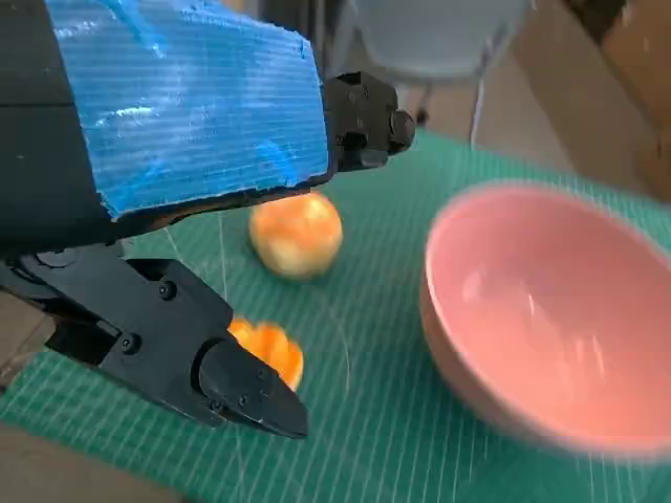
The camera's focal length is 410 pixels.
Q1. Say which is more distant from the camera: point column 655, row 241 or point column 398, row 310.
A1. point column 655, row 241

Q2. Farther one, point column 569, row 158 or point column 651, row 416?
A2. point column 569, row 158

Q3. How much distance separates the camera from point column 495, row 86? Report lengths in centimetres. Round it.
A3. 187

